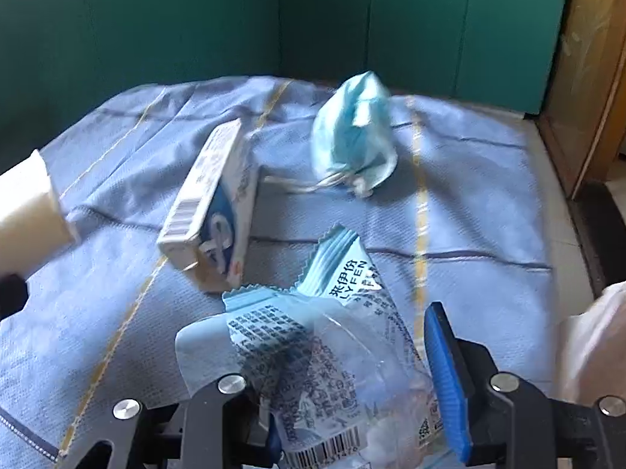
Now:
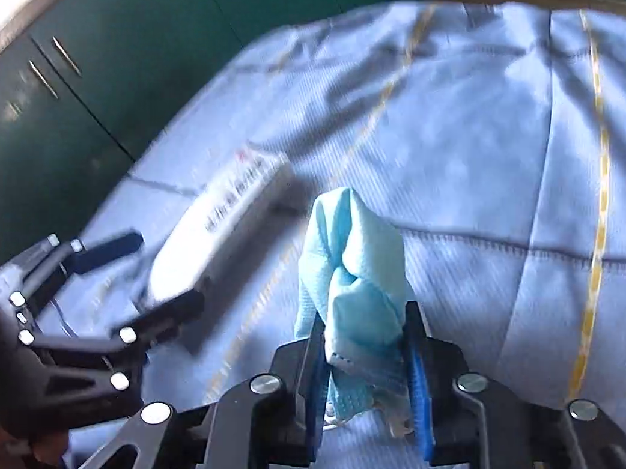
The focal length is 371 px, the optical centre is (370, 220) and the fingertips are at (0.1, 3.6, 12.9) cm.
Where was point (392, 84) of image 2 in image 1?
[247, 139]
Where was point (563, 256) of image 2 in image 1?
[395, 254]
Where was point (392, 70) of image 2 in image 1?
[247, 128]
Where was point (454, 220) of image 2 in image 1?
[302, 233]
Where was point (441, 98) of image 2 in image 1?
[290, 151]
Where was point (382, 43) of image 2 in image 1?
[242, 106]
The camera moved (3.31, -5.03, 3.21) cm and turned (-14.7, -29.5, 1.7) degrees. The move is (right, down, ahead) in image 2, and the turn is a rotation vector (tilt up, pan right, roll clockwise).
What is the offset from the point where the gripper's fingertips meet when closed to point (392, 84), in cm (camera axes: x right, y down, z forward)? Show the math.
In image 1: (247, 139)
Lens distortion: small
Without the rotation = (247, 139) rotated by (14.7, 29.5, -1.7) degrees = (438, 35)
Parallax in y = 35 - 84 = -49 px
Pixels from centre = 35 - 220 = -185 px
Depth = (focal length × move down - pixels from centre × move ahead) / parallax = (371 × (-5.03) - (-185) × 3.21) / (-49) = (-1866.13 - (-593.85)) / (-49) = -1272.28 / (-49) = 26.0 cm
Right of the camera ≈ 1.6 cm
Down from the camera ≈ -10.1 cm
From the fingertips = (right, down, depth) - fingertips = (1.6, -10.1, 26.0) - (0.1, 3.6, 12.9) = (1.5, -13.7, 13.1) cm
Would closing now pinch that exact spot? no
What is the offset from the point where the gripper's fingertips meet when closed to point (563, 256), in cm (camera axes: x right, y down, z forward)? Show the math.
In image 1: (395, 254)
Lens distortion: large, but it has little effect on this depth
Without the rotation = (395, 254) rotated by (14.7, 29.5, -1.7) degrees = (617, 149)
Parallax in y = 149 - 256 = -107 px
Pixels from centre = 149 - 220 = -71 px
Depth = (focal length × move down - pixels from centre × move ahead) / parallax = (371 × (-5.03) - (-71) × 3.21) / (-107) = (-1866.13 - (-227.91)) / (-107) = -1638.22 / (-107) = 15.3 cm
Right of the camera ≈ 8.8 cm
Down from the camera ≈ 1.6 cm
From the fingertips = (right, down, depth) - fingertips = (8.8, 1.6, 15.3) - (0.1, 3.6, 12.9) = (8.7, -2.0, 2.4) cm
Would closing now pinch that exact spot? no
